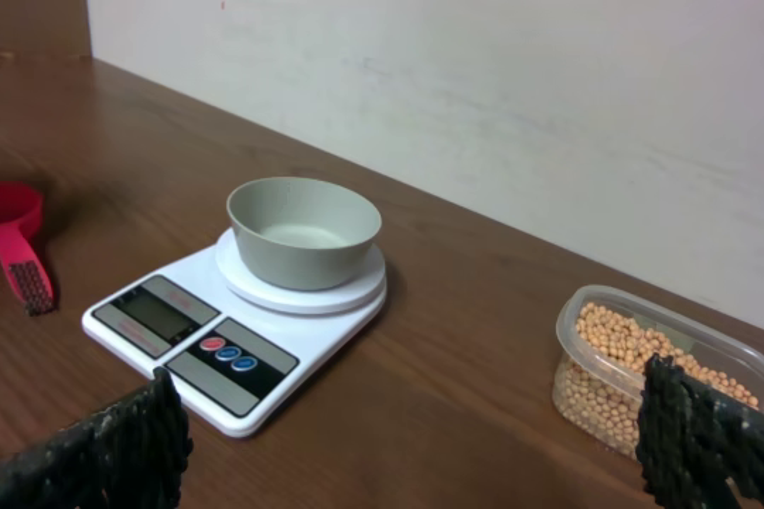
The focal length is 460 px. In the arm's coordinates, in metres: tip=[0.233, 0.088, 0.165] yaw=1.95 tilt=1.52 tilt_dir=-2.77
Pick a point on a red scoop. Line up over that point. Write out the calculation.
Red scoop: pixel (0, 228)
Spot straight below the gripper: below the image
Gap right in the image ~ -0.296 m
Gap up in the image ~ 0.252 m
Image right, in the arm's axes = (cos(yaw), sin(yaw)) = (cos(1.95), sin(1.95)) = (-0.370, 0.929)
Image up, in the arm's axes = (-sin(yaw), cos(yaw)) = (-0.929, -0.370)
Move = gap right * image right + gap up * image up = -0.296 * (-0.370, 0.929) + 0.252 * (-0.929, -0.370) = (-0.125, -0.368) m
New position = tip + move = (0.233, 0.088) + (-0.125, -0.368) = (0.108, -0.280) m
Length of the move = sqrt((-0.125)**2 + (-0.368)**2) = 0.389 m
Lined up to begin with (within 0.02 m)? 0.389 >= 0.02, so no
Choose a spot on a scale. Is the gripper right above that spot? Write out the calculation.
Scale: pixel (242, 334)
Spot straight below the gripper: below the image
Gap right in the image ~ -0.087 m
Gap up in the image ~ 0.190 m
Image right, in the arm's axes = (cos(yaw), sin(yaw)) = (cos(1.95), sin(1.95)) = (-0.370, 0.929)
Image up, in the arm's axes = (-sin(yaw), cos(yaw)) = (-0.929, -0.370)
Move = gap right * image right + gap up * image up = -0.087 * (-0.370, 0.929) + 0.190 * (-0.929, -0.370) = (-0.144, -0.151) m
New position = tip + move = (0.233, 0.088) + (-0.144, -0.151) = (0.089, -0.063) m
Length of the move = sqrt((-0.144)**2 + (-0.151)**2) = 0.209 m
Lined up (within 0.02 m)? 0.209 >= 0.02, so no
